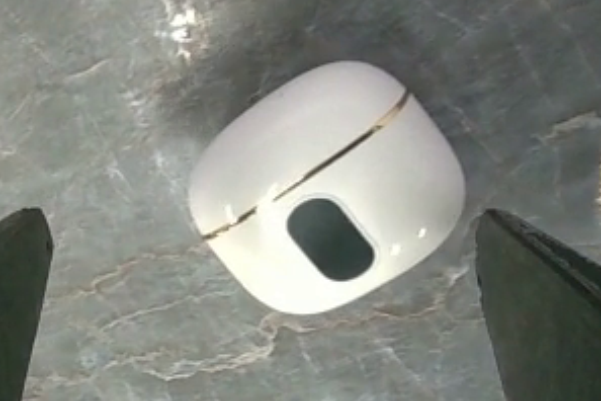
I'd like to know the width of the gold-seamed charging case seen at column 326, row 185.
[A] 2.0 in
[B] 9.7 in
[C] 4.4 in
[A] 2.0 in
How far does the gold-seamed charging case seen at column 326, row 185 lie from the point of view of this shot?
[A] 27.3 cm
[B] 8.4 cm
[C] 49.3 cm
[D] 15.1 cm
[D] 15.1 cm
